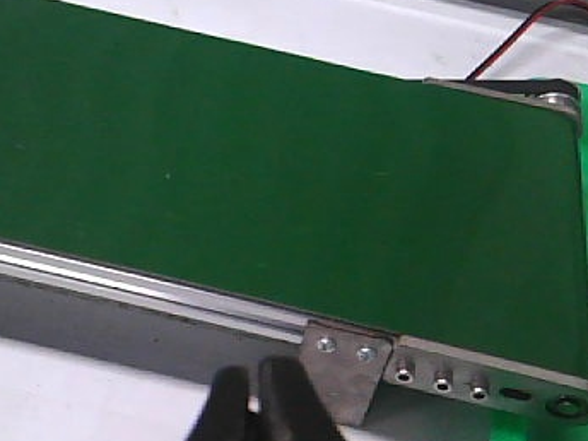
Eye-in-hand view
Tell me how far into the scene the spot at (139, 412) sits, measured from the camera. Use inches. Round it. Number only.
14
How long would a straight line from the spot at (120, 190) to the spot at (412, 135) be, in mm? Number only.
136
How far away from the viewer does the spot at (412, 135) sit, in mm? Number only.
385
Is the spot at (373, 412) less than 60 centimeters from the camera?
Yes.
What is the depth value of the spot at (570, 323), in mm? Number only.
330
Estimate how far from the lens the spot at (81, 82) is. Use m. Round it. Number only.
0.37
